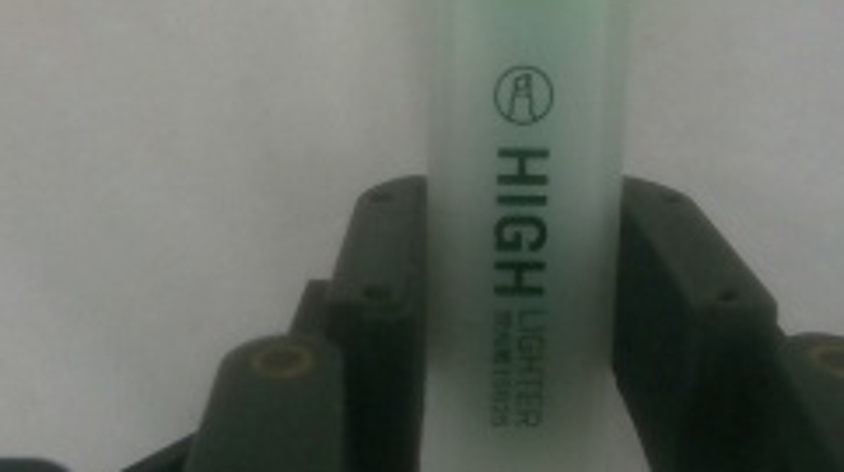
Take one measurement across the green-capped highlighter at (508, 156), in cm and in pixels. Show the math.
Real size ≈ 2.1 cm
Edge pixels: (433, 153), (618, 161)
Apparent size = √((618 − 433)² + (161 − 153)²) = 185 px
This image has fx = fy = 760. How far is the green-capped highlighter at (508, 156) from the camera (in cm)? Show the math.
Depth = focal length × real size ÷ apparent size = 760 × 2.1 ÷ 185 = 8.6 cm
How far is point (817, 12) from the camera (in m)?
0.12
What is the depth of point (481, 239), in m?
0.09
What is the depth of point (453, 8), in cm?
8.4
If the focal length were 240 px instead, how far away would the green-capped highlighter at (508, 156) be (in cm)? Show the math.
Depth = focal length × real size ÷ apparent size = 240 × 2.1 ÷ 185 = 2.7 cm
